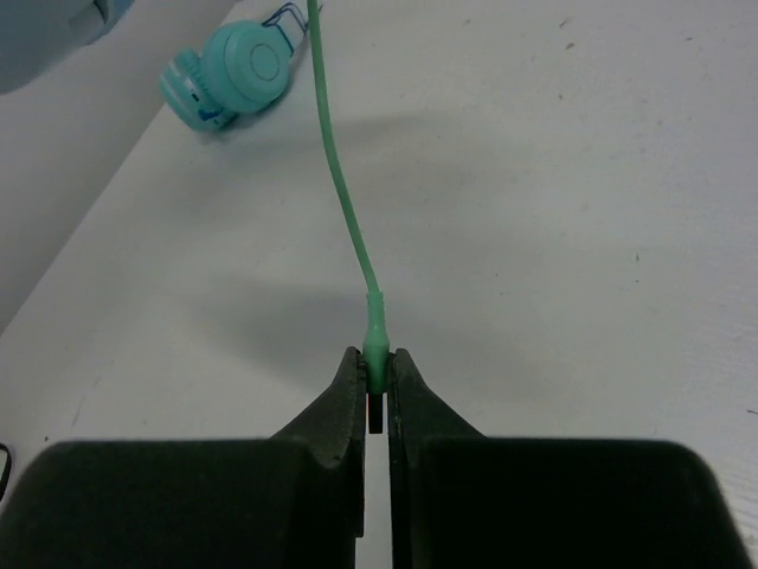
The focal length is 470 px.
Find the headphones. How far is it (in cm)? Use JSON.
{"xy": [241, 74], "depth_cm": 43.6}
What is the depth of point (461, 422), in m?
0.088
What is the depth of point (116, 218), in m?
0.546
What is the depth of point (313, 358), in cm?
28.9
